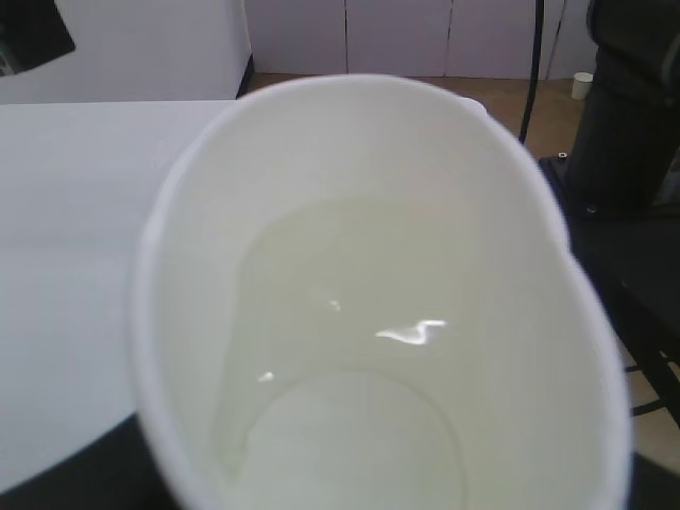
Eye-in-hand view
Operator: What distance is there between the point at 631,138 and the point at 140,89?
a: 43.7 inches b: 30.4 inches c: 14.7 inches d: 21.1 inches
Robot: a
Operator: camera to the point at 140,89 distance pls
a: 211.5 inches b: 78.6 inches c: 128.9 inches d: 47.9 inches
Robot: d
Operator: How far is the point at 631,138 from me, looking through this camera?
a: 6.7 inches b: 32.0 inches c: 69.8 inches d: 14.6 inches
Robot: d
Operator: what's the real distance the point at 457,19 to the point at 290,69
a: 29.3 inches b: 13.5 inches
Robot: a
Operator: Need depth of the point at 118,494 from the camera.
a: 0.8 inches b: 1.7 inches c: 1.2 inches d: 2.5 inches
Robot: d
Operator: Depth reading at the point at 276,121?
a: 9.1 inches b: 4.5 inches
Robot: b
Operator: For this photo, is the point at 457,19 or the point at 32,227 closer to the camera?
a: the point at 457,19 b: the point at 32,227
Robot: b
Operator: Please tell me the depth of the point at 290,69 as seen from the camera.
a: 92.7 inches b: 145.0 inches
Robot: a
